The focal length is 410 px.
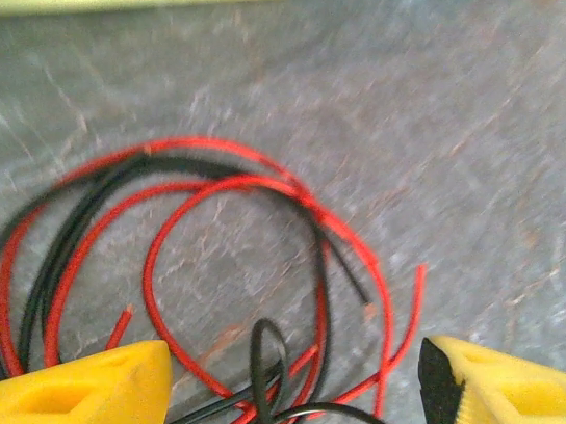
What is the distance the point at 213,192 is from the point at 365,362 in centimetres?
9.6

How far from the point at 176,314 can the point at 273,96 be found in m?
0.10

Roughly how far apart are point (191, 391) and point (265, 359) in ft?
0.10

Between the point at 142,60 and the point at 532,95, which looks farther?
the point at 532,95

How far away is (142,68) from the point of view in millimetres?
165

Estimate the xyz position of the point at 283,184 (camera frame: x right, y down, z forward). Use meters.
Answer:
(0.000, -0.012, 0.171)

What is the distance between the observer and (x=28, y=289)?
13.0 centimetres

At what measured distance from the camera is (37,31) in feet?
0.50

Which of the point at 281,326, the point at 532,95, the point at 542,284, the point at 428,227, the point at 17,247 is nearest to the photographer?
the point at 17,247

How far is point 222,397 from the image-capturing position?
0.14 m

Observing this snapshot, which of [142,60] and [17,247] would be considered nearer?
[17,247]

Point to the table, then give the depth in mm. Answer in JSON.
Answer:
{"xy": [502, 113], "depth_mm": 262}

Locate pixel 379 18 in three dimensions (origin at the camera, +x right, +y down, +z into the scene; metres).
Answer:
(0.056, -0.113, 0.235)

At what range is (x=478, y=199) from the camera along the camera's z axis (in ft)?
0.76

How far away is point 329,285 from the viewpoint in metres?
0.17

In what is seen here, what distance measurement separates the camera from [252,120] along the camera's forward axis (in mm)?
181

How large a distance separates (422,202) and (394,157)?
2.8 cm

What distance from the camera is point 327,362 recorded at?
0.16m
